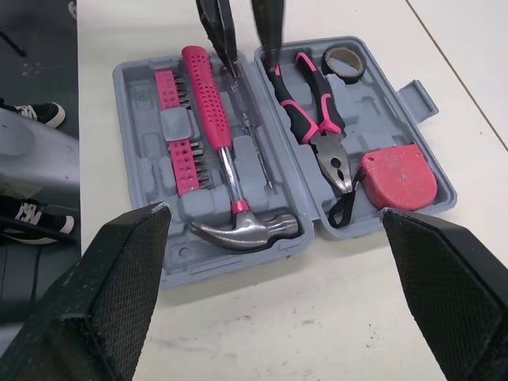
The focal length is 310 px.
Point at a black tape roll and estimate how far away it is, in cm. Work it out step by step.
Position in the image: (341, 53)
Edges: (323, 55), (364, 73)
Apparent size = √((364 - 323)² + (73 - 55)²) = 45 px
Actual size ≈ 4.4 cm
Distance from the camera = focal length × actual size / apparent size = 310 × 4.4 / 45 = 30.3 cm
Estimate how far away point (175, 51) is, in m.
0.308
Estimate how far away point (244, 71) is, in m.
0.276
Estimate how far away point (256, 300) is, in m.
0.220
